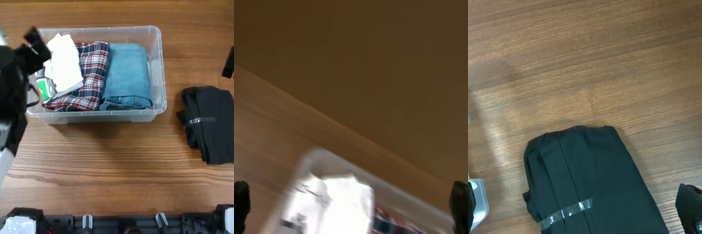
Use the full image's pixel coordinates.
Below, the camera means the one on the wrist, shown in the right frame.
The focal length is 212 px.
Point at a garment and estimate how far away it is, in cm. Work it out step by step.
Pixel: (589, 185)
Endpoints: (527, 179), (643, 179)
Span in the image = 643 − 527 = 116 px
True span ≈ 17.9 cm
Distance from the camera = focal length × true span ÷ span in the image = 212 × 17.9 ÷ 116 = 32.7 cm
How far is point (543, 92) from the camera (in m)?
0.382
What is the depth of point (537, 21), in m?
0.404
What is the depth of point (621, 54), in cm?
38.5
